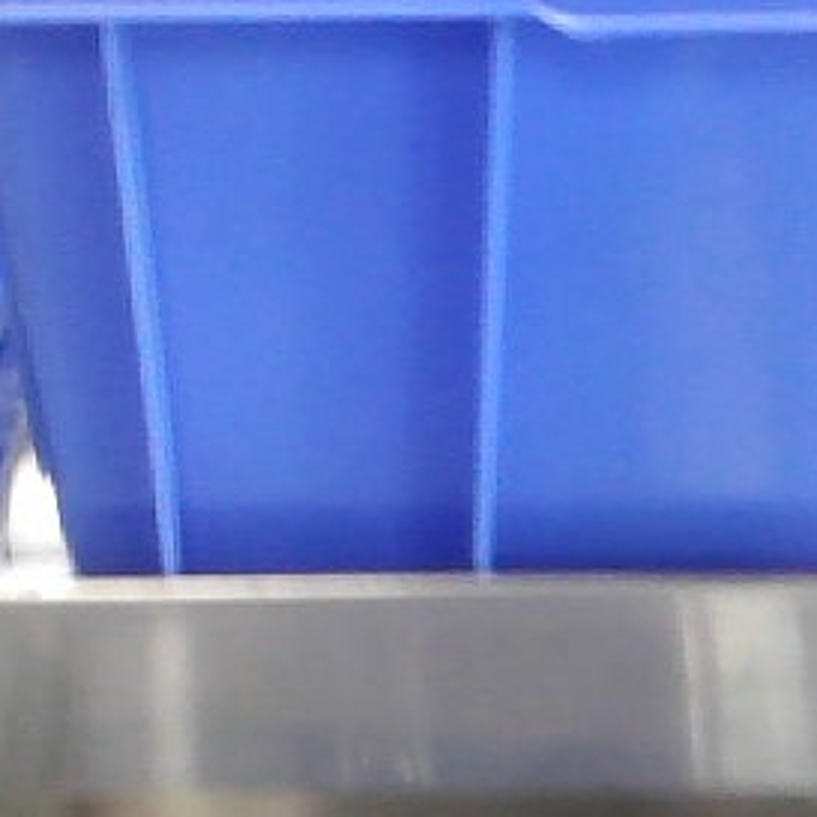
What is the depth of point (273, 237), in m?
0.274
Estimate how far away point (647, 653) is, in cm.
31.4
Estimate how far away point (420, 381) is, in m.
0.294
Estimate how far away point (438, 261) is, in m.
0.278
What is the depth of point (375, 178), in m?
0.268
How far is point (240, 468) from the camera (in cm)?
30.4
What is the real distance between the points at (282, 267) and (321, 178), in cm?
2.1
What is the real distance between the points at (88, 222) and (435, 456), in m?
0.087
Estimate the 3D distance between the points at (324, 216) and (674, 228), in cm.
6.5
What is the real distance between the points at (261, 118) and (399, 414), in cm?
7.3
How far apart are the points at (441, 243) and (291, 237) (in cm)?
2.8
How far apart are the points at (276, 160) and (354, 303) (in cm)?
3.5
